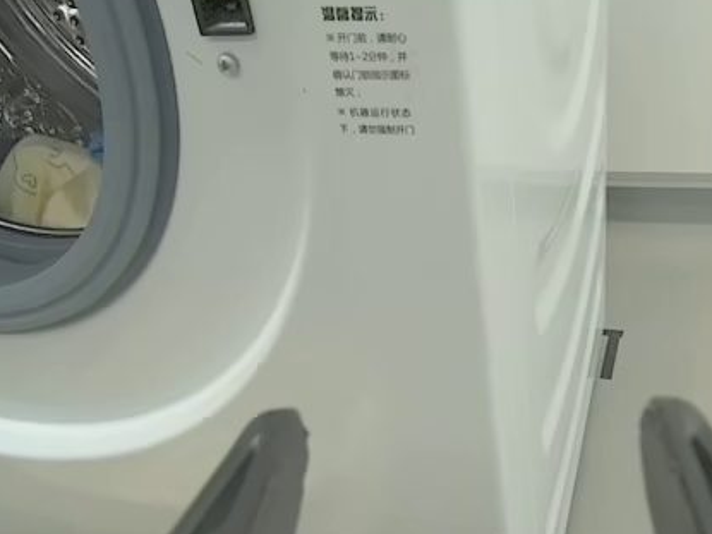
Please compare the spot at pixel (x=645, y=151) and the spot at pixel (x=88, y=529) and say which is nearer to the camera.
The spot at pixel (x=88, y=529).
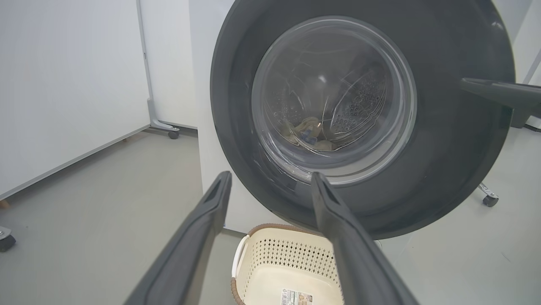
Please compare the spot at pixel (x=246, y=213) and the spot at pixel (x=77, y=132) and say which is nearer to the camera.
The spot at pixel (x=246, y=213).
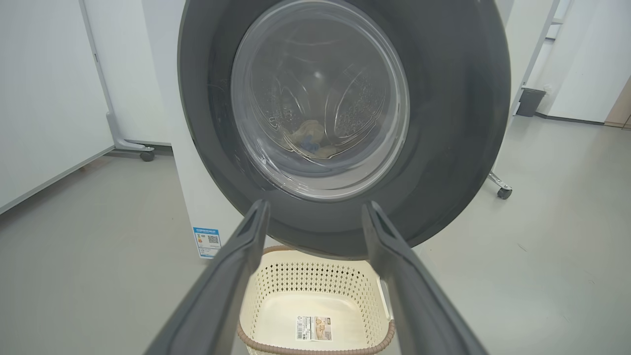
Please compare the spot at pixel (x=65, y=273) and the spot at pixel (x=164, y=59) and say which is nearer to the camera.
The spot at pixel (x=164, y=59).
